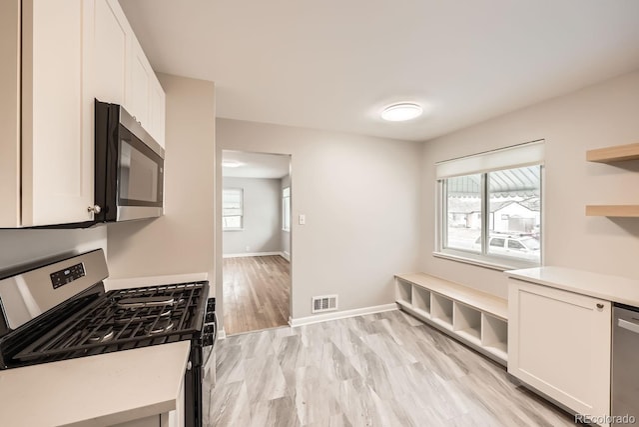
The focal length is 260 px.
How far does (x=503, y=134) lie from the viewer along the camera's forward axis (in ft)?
8.84

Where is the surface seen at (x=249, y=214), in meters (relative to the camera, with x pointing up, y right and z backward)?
(-0.03, -2.11, -7.73)

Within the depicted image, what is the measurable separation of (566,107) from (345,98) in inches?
74.6

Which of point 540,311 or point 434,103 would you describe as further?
point 434,103

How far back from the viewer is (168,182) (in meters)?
1.95

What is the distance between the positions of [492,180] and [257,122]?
9.05ft

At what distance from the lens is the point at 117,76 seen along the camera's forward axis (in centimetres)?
110

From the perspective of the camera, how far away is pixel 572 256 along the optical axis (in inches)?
86.0

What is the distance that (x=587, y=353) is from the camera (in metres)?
1.61

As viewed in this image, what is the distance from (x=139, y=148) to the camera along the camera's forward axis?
1149 millimetres

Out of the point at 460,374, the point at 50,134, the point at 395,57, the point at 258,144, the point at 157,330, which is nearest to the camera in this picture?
the point at 50,134

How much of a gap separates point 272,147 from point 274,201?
513 cm

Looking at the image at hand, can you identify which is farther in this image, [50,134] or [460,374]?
[460,374]

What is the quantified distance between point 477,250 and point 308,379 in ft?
7.91

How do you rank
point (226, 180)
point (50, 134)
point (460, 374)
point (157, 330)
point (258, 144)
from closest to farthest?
point (50, 134) < point (157, 330) < point (460, 374) < point (258, 144) < point (226, 180)

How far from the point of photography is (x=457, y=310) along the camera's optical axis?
9.02 ft

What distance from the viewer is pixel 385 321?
3.22 metres

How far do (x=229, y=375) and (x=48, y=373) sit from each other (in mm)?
1612

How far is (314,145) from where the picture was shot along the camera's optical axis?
10.5ft

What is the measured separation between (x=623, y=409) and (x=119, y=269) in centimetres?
324

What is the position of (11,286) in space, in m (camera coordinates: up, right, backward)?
(-0.26, -1.08, -0.91)

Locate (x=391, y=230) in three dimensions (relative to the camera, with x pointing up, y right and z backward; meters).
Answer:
(-0.24, 1.02, -3.64)

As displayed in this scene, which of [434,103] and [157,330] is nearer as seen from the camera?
[157,330]
